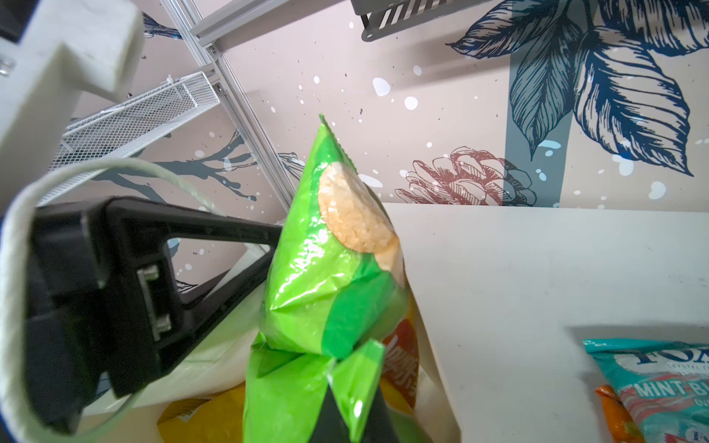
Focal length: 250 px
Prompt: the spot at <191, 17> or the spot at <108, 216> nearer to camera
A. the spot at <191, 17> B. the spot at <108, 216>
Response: B

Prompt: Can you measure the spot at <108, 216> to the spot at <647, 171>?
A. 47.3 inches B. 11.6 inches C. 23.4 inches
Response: C

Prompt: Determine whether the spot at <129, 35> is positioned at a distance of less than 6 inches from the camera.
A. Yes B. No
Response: A

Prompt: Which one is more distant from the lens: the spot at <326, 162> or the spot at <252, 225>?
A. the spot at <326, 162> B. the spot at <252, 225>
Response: B

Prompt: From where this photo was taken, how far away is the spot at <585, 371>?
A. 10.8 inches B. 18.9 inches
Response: A

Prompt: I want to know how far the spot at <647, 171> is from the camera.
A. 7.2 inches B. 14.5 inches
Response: B

